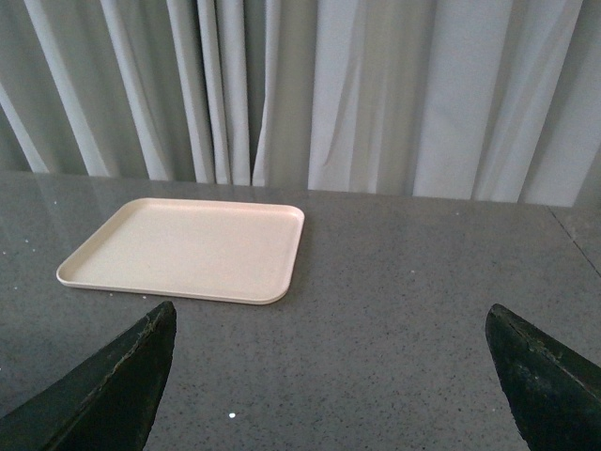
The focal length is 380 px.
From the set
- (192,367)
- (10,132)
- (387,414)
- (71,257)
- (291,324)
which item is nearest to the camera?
(387,414)

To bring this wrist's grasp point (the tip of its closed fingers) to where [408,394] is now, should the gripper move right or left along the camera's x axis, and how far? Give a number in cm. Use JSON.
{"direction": "right", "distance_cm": 9.2}

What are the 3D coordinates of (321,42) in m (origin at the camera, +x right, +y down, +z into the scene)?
(0.030, -0.273, 0.543)

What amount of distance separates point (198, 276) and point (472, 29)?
493 mm

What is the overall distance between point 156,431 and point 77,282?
0.844 feet

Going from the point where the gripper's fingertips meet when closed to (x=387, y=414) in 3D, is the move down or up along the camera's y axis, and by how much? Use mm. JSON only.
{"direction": "down", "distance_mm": 141}

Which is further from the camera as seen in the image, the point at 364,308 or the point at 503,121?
the point at 503,121

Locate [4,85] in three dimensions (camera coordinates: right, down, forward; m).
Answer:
(-0.545, -0.266, 0.681)

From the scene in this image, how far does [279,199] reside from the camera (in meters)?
0.677

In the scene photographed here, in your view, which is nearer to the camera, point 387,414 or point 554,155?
point 387,414

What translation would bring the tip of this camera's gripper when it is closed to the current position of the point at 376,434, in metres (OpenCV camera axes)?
(0.056, 0.151, 0.214)

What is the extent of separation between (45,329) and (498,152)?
0.672 metres

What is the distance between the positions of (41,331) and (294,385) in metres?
0.294

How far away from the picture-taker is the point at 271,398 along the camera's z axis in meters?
0.344

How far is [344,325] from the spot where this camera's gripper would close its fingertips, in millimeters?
332

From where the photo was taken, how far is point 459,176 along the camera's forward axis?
63.3 cm

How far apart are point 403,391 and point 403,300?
0.416ft

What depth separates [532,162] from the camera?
613 millimetres

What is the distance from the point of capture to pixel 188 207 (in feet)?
2.123

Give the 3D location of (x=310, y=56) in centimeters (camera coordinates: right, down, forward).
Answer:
(1.5, -27.3, 58.7)

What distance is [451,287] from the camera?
0.473 meters

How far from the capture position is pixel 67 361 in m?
0.382

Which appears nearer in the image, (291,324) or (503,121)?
(291,324)

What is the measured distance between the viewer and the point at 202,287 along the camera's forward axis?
18.68 inches

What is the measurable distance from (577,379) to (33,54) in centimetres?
88.7

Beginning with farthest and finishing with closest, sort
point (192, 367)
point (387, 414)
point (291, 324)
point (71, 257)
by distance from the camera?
point (71, 257) → point (291, 324) → point (192, 367) → point (387, 414)

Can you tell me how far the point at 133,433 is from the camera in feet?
0.260
